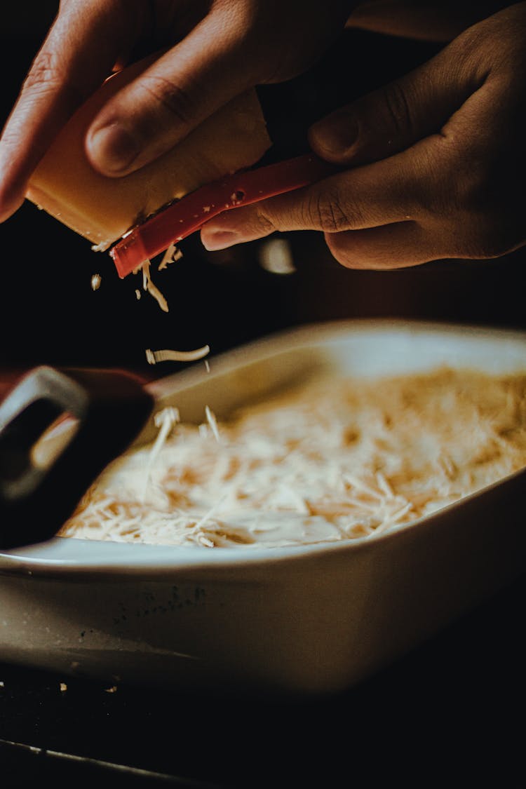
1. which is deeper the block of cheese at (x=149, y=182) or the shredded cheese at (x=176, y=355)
The shredded cheese.
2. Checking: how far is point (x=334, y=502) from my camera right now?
39.9 centimeters.
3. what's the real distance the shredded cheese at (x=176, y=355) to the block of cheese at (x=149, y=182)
14.4 centimeters.
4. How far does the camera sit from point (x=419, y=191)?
37.3 centimeters.
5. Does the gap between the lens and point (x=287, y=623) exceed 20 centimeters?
Yes.
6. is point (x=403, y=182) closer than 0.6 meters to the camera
Yes.
